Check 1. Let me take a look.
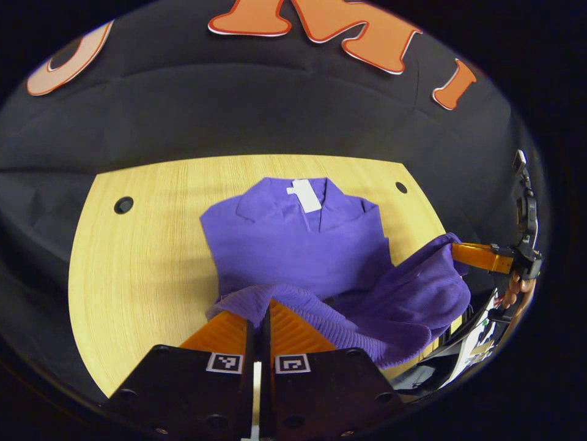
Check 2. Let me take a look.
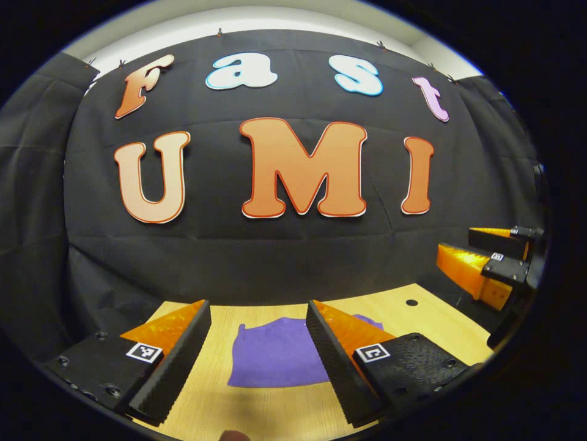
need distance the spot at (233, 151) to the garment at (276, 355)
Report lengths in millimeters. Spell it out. Seven hundred twenty-two millimetres
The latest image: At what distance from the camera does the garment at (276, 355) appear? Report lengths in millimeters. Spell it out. Four hundred forty-two millimetres
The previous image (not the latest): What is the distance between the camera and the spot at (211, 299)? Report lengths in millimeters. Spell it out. Three hundred twenty-eight millimetres
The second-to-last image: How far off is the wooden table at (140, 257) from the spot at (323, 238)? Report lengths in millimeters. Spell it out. Four hundred thirty-six millimetres
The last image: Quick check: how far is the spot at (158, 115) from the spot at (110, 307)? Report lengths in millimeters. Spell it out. One thousand nineteen millimetres
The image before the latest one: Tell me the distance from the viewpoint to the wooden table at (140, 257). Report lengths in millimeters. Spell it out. Three hundred twenty-five millimetres
